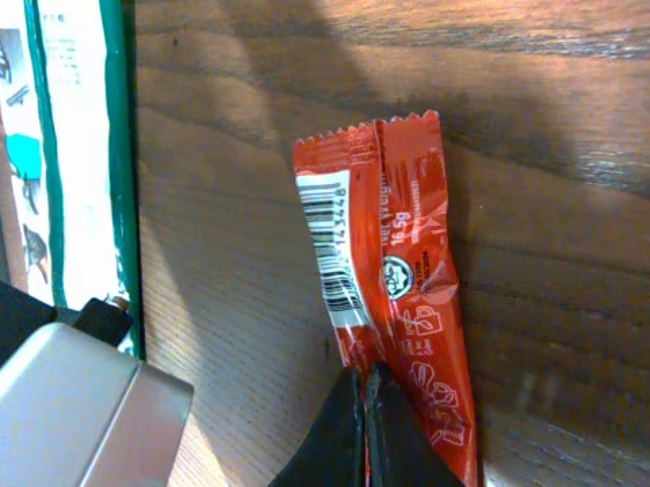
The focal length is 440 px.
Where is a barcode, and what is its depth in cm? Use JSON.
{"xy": [324, 188], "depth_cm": 8.9}
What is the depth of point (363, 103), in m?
0.092
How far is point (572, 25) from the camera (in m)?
0.064
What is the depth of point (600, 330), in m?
0.068
